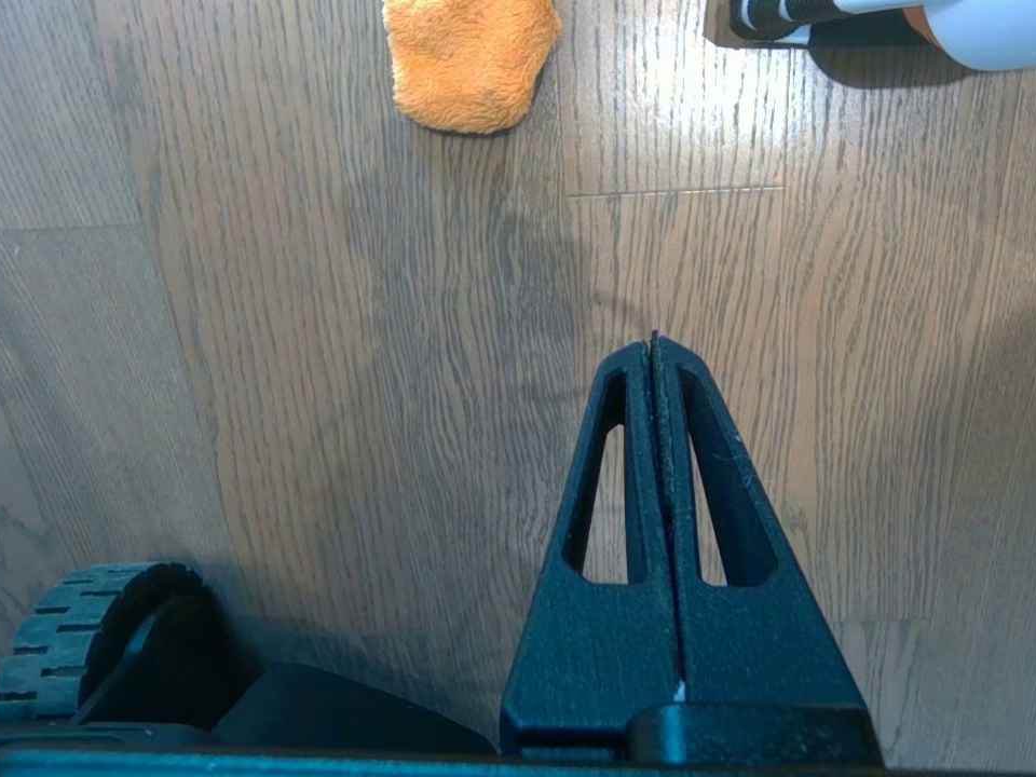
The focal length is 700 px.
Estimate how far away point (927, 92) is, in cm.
39.1
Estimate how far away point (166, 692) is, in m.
0.435
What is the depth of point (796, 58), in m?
0.384
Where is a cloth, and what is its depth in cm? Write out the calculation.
Location: (471, 59)
Endpoints: (392, 67), (543, 67)
Size in pixels = 543 − 392 = 151 px
Physical size ≈ 8.0 cm
Distance from the camera = focal length × physical size / size in pixels = 700 × 8.0 / 151 = 37.1 cm
